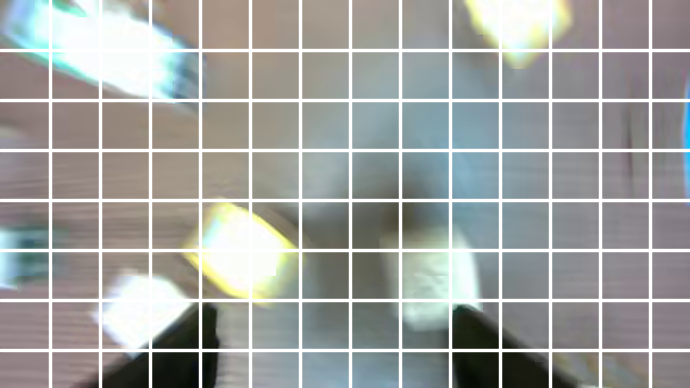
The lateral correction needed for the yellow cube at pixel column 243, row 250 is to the left.
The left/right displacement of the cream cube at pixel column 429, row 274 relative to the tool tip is 34 mm right.
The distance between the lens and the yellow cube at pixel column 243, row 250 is 145 mm.
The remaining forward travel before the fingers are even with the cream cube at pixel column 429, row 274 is 38 mm.
